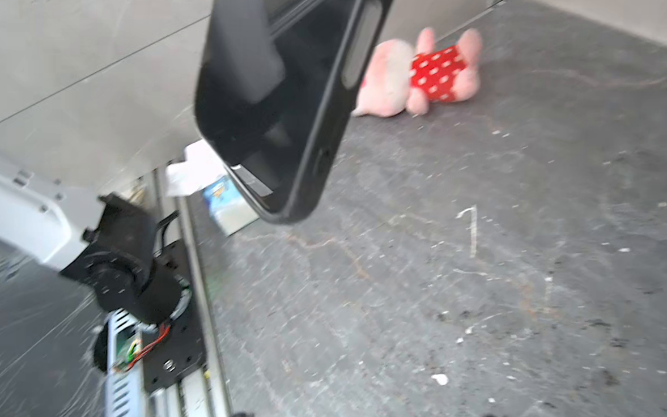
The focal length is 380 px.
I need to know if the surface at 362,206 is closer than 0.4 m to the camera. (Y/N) N
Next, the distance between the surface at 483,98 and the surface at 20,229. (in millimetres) 558 mm
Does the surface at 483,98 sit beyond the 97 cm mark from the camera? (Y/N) N
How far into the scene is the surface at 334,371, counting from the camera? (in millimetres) 374 mm
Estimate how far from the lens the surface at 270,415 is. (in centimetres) 37.0 cm
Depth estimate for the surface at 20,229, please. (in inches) 13.7 in
